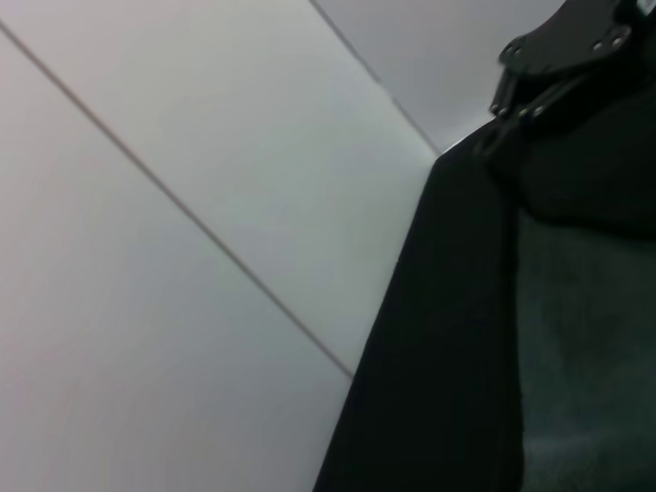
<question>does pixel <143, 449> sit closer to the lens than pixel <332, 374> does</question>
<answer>yes</answer>
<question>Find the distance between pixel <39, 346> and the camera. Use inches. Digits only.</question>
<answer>14.7</answer>
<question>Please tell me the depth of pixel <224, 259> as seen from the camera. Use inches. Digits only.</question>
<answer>19.3</answer>
